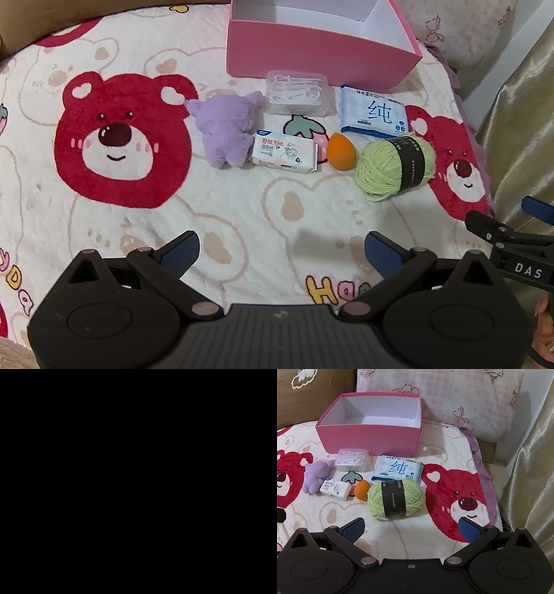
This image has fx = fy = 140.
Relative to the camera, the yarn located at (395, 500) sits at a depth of 27.1 cm.
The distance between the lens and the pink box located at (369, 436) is 34.4 cm.
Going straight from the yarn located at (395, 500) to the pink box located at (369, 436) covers 18.5 cm.
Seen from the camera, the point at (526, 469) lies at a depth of 47.8 cm.
